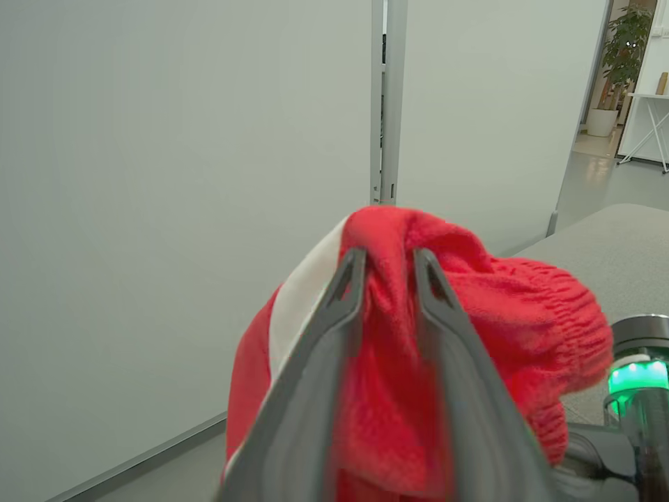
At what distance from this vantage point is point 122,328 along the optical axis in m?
0.619

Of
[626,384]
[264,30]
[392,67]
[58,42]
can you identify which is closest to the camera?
[626,384]

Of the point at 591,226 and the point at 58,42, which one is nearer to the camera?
the point at 58,42

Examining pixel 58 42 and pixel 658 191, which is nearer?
pixel 58 42

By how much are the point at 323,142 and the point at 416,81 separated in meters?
0.267

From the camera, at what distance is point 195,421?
0.757m

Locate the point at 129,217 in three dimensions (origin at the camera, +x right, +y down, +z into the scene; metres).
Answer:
(-0.320, -0.052, 0.572)

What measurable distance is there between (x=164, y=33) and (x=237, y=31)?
0.105 metres

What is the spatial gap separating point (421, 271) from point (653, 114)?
4103 millimetres

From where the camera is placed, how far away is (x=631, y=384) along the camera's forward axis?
15.5 cm

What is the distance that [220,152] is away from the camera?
0.608 m

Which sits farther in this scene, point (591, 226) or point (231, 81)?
point (591, 226)

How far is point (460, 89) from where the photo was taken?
82.4cm

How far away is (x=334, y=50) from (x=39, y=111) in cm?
46.1

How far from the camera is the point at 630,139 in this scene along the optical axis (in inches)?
114.63

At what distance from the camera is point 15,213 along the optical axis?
49.6 centimetres

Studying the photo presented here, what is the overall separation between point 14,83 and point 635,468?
683mm

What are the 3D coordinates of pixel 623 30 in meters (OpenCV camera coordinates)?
(3.142, -2.446, 3.250)

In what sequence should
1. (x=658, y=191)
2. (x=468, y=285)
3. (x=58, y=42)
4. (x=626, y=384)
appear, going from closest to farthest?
(x=468, y=285), (x=626, y=384), (x=58, y=42), (x=658, y=191)

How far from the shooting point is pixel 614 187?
7.848 feet

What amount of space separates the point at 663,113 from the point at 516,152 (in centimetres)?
301.9

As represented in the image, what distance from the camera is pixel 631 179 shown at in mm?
2550

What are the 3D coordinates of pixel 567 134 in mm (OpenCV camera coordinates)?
(870, -440, 1162)
